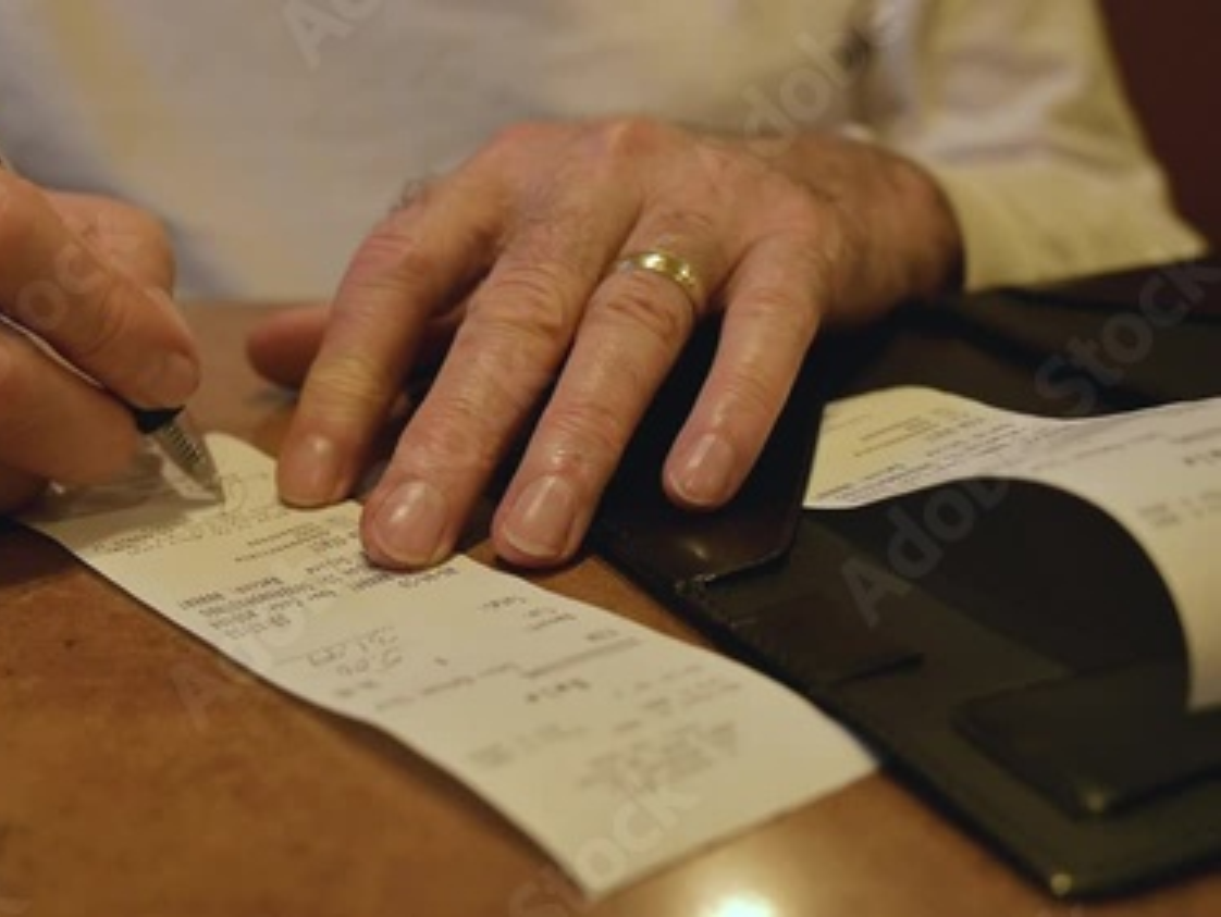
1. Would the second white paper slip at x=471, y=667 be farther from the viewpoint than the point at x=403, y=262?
No.
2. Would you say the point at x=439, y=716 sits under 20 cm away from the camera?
No.
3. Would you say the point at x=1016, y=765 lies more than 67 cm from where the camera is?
No.
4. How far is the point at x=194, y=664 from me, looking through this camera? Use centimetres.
Close to 43.6 cm.
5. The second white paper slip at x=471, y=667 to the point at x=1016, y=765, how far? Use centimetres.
That's roughly 9.4 cm.
